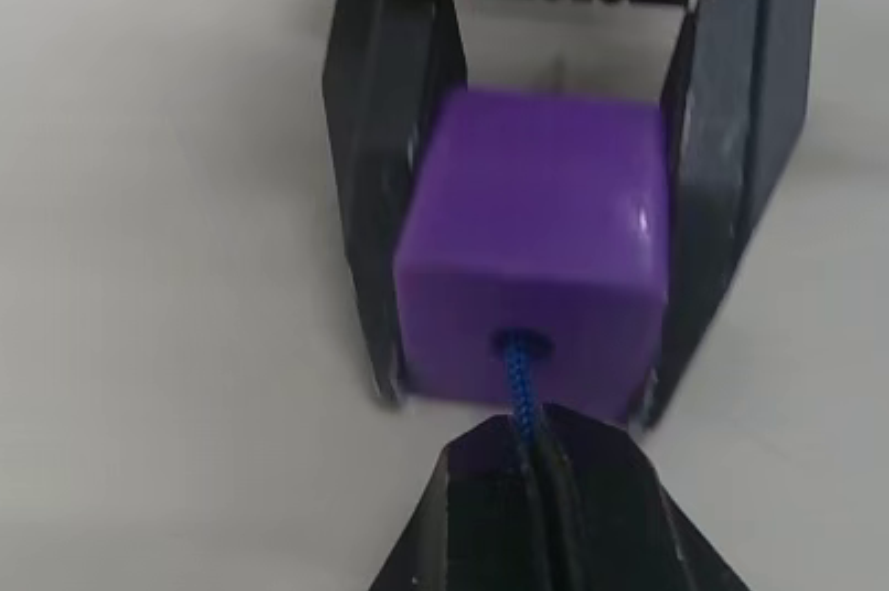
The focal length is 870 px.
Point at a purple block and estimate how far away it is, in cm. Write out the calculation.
Location: (534, 223)
Edge pixels: (399, 241), (667, 265)
Apparent size = √((667 - 399)² + (265 - 241)²) = 269 px
Real size ≈ 3.0 cm
Depth = focal length · real size / apparent size = 870 · 3.0 / 269 = 9.7 cm
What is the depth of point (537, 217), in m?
0.100
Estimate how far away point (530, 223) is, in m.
0.099
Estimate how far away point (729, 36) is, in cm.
10.0
